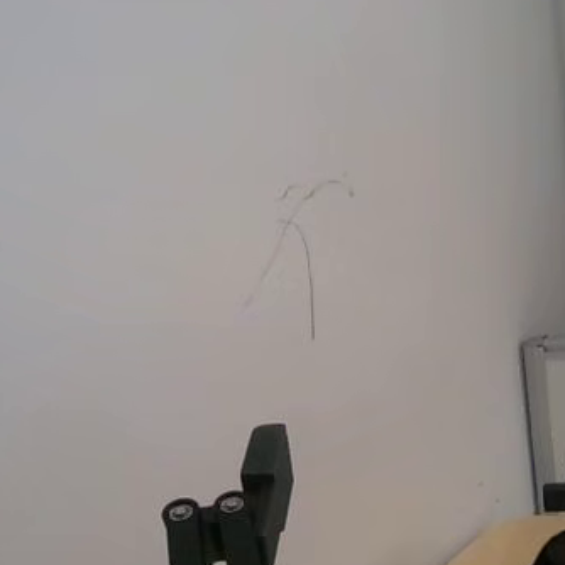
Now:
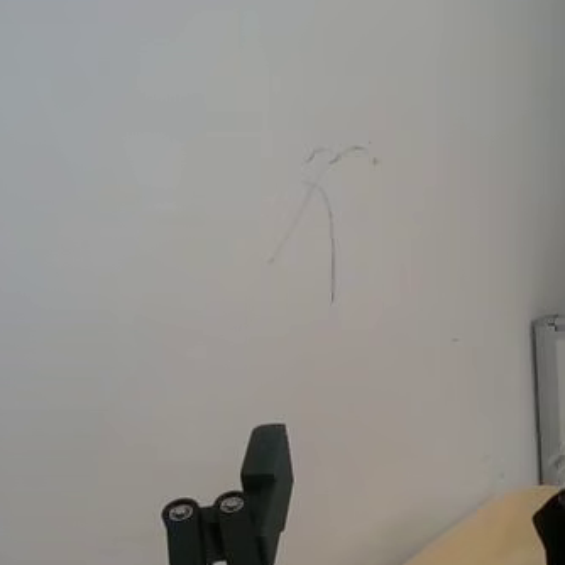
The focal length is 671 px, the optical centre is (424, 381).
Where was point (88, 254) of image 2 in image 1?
[52, 310]
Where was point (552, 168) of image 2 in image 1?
[534, 188]
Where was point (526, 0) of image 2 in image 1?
[500, 23]
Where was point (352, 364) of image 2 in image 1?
[337, 402]
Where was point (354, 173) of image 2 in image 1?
[330, 207]
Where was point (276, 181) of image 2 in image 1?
[249, 221]
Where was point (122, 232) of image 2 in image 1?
[88, 284]
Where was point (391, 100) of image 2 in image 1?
[366, 131]
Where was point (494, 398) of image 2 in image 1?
[486, 425]
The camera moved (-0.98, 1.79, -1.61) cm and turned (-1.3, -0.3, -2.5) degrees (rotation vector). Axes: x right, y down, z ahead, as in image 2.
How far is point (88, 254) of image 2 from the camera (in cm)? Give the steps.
Same point in image 1: (52, 310)
Lens distortion: small
Without the rotation = (52, 310) rotated by (1.3, 0.3, 2.5) degrees = (59, 279)
Shift in x = 59 - 88 = -29 px
Pixels from centre = 59 - 424 = -365 px
Depth = (focal length · move right - pixels from centre · move ahead) / shift = (671 · (-0.98) - (-365) · (-1.61)) / (-29) = (-657.58 - 587.65) / (-29) = -1245.23 / (-29) = 42.9 cm
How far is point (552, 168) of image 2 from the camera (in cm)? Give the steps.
Same point in image 1: (534, 188)
Lens distortion: small
Without the rotation = (534, 188) rotated by (1.3, 0.3, 2.5) degrees = (547, 176)
Shift in y = 176 - 168 = 8 px, too small to triangulate
Depth ≈ 100.9 cm
